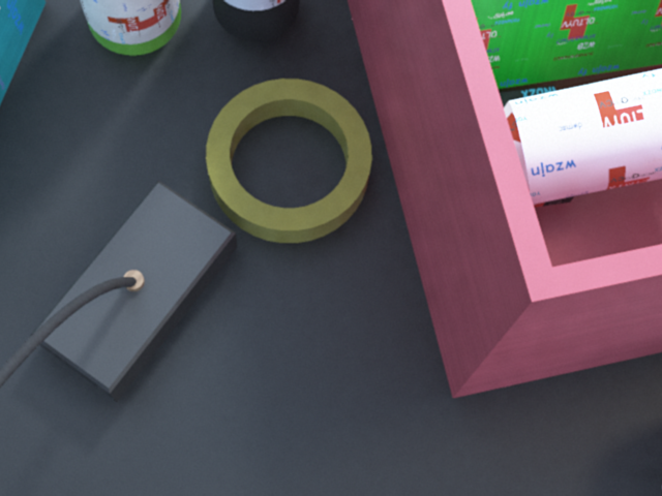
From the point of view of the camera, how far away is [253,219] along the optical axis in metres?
0.656

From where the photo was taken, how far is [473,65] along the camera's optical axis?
1.562ft

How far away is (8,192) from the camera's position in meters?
0.681

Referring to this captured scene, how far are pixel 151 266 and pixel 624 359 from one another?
29.8cm

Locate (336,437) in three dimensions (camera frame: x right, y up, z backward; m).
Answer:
(0.003, -0.115, -0.639)

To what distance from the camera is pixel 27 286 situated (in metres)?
0.661

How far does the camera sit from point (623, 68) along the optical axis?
697 mm

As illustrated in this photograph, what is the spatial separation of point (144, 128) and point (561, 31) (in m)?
0.277

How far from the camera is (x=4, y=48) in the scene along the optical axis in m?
0.680

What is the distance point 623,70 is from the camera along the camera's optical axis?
72.5cm

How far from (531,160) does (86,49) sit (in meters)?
0.315

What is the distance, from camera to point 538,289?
1.454 ft

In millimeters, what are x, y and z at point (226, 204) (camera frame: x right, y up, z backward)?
(-66, 28, -660)

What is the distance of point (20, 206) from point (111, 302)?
0.104 meters

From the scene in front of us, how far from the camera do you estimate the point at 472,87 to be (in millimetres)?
473

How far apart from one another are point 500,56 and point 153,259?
249 mm

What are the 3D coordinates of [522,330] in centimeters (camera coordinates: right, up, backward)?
(9.0, -3.9, -49.5)

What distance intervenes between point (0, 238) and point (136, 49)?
155 mm
